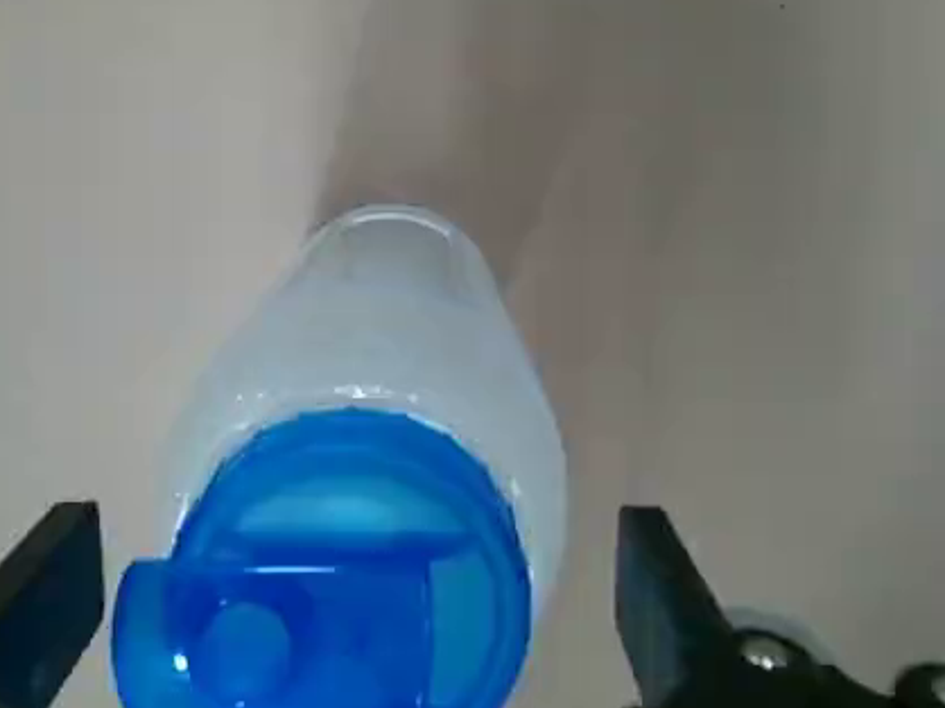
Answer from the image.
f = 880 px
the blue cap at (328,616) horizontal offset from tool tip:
0.2 inches left
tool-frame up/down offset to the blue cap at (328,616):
0.4 inches down
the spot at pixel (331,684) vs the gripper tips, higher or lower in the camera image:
lower
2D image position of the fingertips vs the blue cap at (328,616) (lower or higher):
higher
